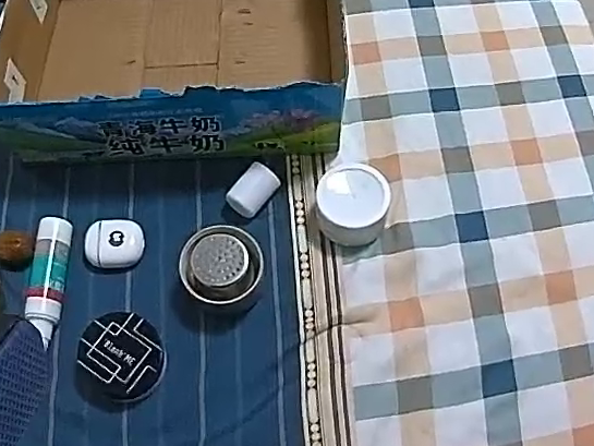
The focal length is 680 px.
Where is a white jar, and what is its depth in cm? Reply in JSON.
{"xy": [353, 203], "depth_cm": 59.1}
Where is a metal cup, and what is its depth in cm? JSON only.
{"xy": [219, 268], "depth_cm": 53.0}
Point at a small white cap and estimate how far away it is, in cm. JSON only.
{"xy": [252, 190], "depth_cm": 60.6}
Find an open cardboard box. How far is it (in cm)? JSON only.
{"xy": [173, 32], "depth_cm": 73.6}
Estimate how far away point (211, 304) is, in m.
0.531
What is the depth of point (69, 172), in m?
0.636
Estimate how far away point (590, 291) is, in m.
0.568
